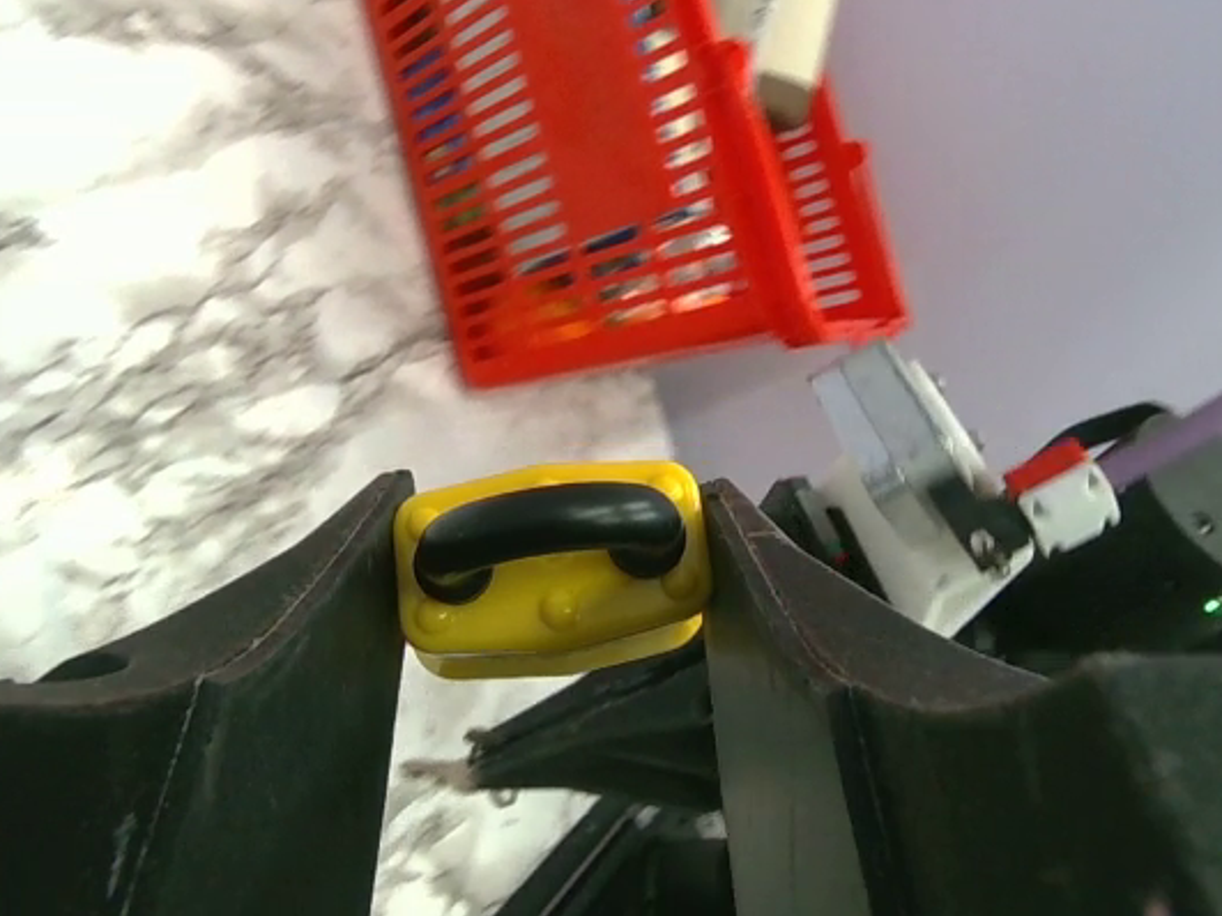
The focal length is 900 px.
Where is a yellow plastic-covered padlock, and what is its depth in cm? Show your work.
Position in the image: (548, 569)
Endpoints: (543, 466), (562, 672)
Apparent size = √((562 − 543)² + (672 − 466)²) = 207 px
Physical size ≈ 3.1 cm
Distance from the camera = focal length × physical size ÷ apparent size = 900 × 3.1 ÷ 207 = 13.5 cm
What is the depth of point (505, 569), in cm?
12.7
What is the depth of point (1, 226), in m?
0.35
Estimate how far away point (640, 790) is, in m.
0.28
